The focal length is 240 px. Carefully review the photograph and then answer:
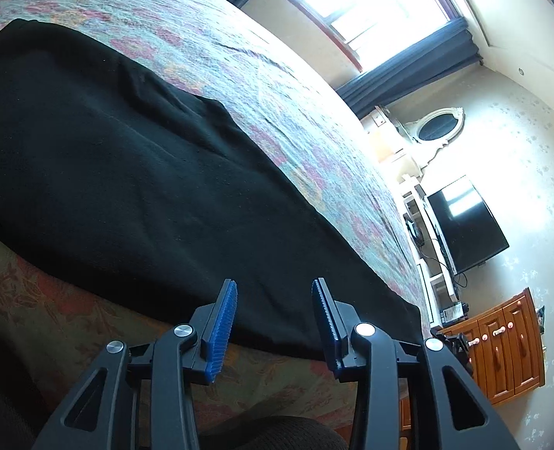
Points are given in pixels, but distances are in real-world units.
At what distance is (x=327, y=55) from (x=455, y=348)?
3445 mm

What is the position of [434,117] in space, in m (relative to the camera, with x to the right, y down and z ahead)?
(2.232, -1.518, 2.550)

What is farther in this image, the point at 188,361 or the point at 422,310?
the point at 422,310

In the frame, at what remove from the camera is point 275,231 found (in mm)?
244

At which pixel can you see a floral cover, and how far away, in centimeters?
(272, 82), 55.5 centimeters

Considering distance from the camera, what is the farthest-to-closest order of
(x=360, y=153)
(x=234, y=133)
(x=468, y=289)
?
(x=468, y=289) > (x=360, y=153) > (x=234, y=133)

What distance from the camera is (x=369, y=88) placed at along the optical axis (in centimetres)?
271.9

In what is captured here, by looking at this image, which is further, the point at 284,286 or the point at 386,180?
the point at 386,180

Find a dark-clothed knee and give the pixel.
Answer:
(272, 443)

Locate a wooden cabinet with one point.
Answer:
(505, 349)

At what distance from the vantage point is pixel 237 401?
0.156 meters

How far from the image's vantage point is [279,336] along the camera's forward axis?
0.185 meters

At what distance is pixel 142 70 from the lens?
0.172 m

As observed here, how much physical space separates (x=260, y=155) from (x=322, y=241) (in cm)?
13.1

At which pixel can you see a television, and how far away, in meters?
(462, 230), 1.533 meters

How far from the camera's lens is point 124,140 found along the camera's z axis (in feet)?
0.466

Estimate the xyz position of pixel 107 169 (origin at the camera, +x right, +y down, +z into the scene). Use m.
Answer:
(-0.113, -0.037, 0.125)

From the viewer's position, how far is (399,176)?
233.8cm

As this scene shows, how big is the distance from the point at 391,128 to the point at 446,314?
2.160 m

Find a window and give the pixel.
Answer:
(370, 6)

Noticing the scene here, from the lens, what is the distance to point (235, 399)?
155 millimetres

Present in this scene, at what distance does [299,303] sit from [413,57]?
145.57 inches
